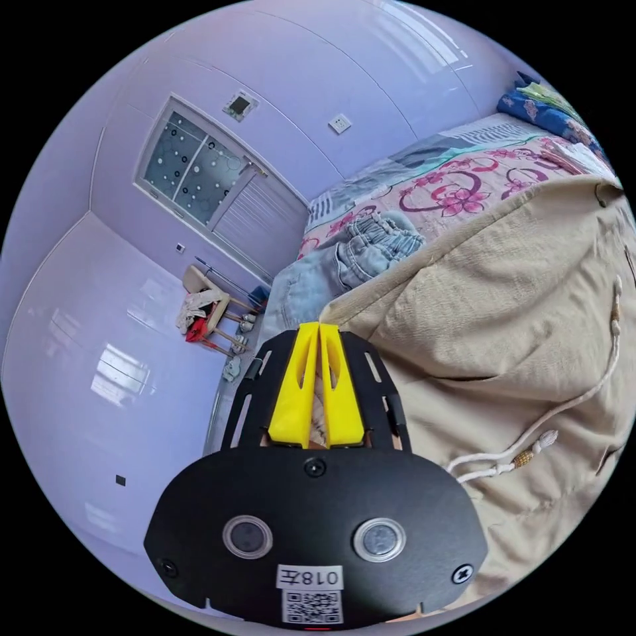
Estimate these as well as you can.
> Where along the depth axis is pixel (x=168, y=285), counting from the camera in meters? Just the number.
1.98
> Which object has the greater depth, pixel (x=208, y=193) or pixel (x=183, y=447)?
pixel (x=183, y=447)
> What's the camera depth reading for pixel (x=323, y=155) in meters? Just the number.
1.05
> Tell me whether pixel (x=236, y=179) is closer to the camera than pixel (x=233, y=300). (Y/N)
Y
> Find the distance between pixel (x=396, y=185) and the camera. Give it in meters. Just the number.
0.65
